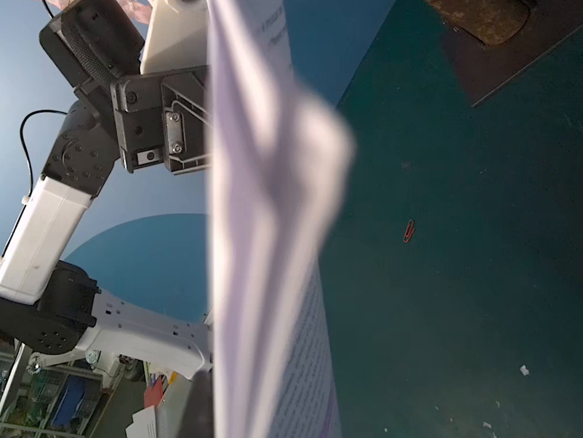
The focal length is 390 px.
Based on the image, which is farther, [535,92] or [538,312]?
[535,92]

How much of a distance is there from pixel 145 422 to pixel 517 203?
3.449 ft

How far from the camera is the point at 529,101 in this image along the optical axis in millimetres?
487

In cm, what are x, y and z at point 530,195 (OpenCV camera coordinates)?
(23.6, -2.7, 46.1)

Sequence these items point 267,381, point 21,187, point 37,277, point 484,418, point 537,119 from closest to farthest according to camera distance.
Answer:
point 267,381 < point 37,277 < point 484,418 < point 537,119 < point 21,187

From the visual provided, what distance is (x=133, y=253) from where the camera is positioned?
861 millimetres

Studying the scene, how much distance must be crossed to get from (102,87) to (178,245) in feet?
2.050

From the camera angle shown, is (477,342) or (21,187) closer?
(477,342)

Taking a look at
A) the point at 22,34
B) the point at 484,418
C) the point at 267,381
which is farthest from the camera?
the point at 22,34

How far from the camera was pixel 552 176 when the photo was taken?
44.9 centimetres

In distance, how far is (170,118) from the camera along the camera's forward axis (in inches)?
10.04

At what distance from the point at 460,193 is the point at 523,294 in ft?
0.419

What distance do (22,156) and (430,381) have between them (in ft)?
2.454

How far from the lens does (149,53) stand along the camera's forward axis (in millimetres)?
243

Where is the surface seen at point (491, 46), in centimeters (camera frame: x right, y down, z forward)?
(24.5, -20.6, 53.9)

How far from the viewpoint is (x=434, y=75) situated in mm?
610

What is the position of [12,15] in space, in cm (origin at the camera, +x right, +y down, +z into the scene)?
(-47.2, -32.1, 54.7)

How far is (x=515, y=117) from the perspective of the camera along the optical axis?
19.51 inches

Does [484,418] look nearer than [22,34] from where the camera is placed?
Yes

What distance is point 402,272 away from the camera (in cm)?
56.1

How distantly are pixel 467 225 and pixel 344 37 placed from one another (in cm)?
41.9

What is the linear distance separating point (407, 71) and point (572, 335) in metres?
0.408

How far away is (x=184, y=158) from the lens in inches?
10.56
